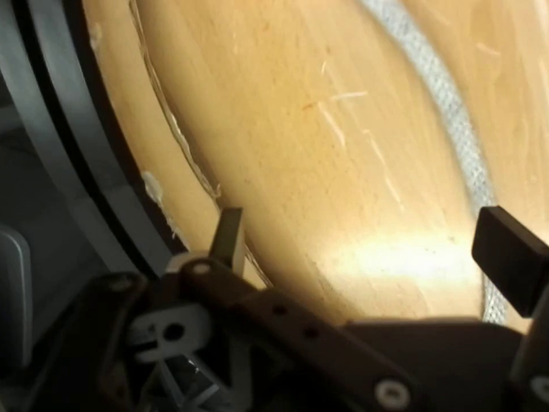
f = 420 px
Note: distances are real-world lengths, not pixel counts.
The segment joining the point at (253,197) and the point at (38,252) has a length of 105.9 cm.
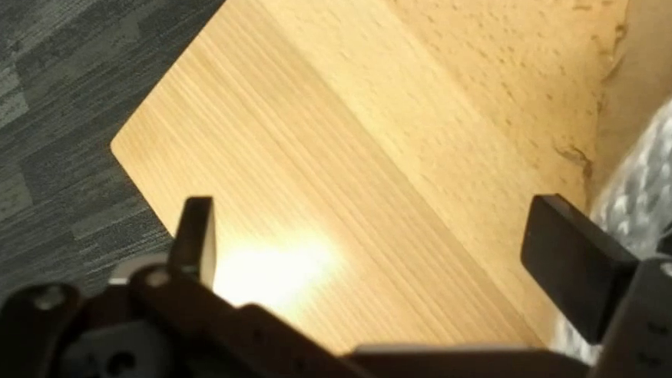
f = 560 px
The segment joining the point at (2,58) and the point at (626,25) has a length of 192.4 cm.
